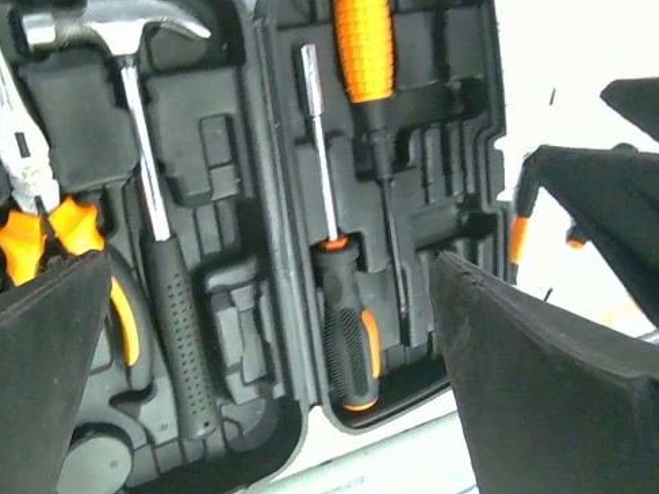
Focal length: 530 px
**To guard the orange-handled pliers at (23, 148) against a sideways collision with the orange-handled screwdriver at (363, 16), on which side of the orange-handled pliers at (23, 148) should a bumper go, left or right?
1) right 2) left**
1

**If you average the pixel positions of the orange-handled screwdriver at (363, 16) and the orange-handled pliers at (23, 148), is the result to the left or right of the orange-handled screwdriver at (363, 16)?
1) left 2) right**
1

**Does a band rising from the image's bottom edge touch the orange-handled screwdriver at (363, 16) before it touches the orange-handled pliers at (23, 148)?
1) yes 2) no**
2

**To slide the black-and-orange screwdriver at (351, 325) toward the hammer at (110, 20), which way should I push it, right or left, from the camera's view?
1) right 2) left**
2

**Which direction should a lid resting on the black-and-orange screwdriver at (351, 325) be shifted in the image to cover the hammer at (110, 20) instead, left or right?
1) left 2) right**
1

